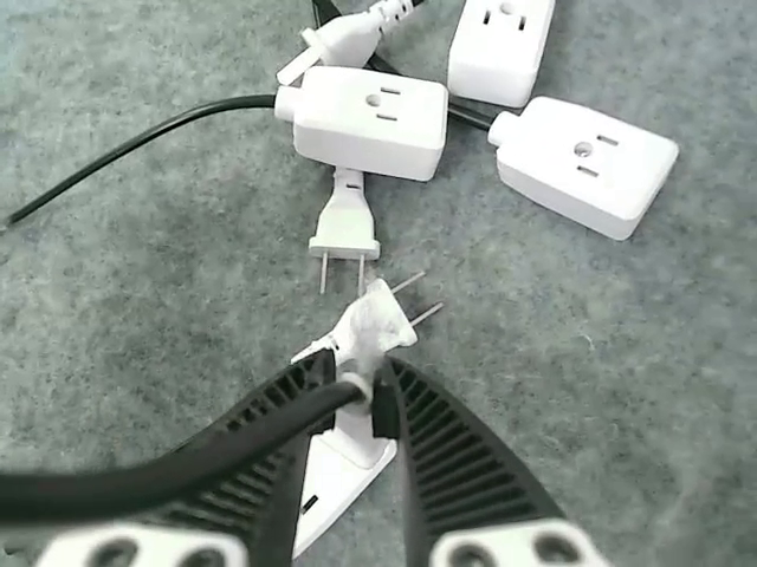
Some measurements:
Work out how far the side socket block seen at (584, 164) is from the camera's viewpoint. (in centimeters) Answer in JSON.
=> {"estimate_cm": 16.7}
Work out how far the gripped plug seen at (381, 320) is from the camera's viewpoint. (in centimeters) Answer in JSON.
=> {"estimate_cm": 16.7}
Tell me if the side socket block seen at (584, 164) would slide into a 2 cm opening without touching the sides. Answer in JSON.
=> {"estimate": false}
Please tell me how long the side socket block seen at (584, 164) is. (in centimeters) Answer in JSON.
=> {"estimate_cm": 5.7}
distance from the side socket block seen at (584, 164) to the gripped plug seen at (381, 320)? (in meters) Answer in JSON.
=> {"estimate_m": 0.080}
